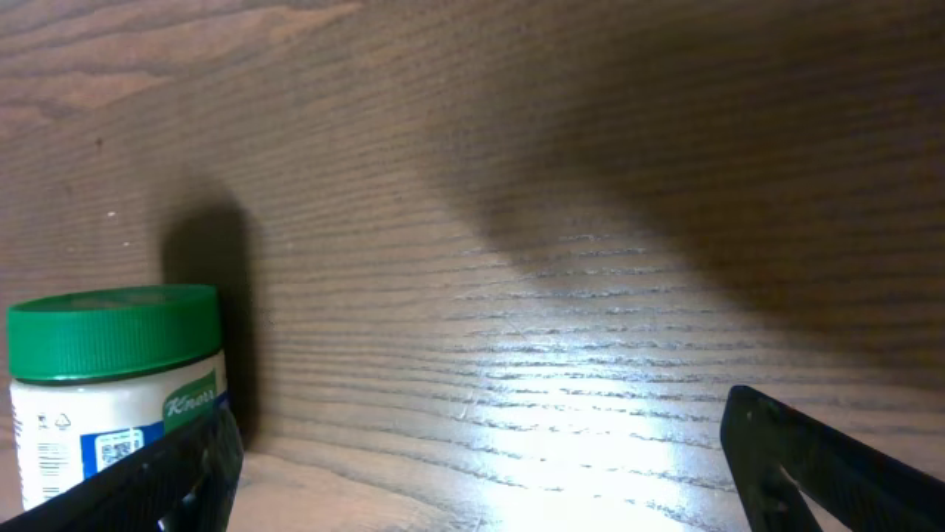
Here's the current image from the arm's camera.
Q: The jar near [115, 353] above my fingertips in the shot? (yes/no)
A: Yes.
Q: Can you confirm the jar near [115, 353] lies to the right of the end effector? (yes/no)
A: No.
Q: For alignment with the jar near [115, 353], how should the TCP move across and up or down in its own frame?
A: Move the gripper 11.9 cm left and 2.3 cm down.
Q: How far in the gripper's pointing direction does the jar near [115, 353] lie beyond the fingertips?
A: It's 6.1 cm.
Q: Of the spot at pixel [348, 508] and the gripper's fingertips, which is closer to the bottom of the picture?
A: The spot at pixel [348, 508] is closer to the bottom edge than the gripper's fingertips.
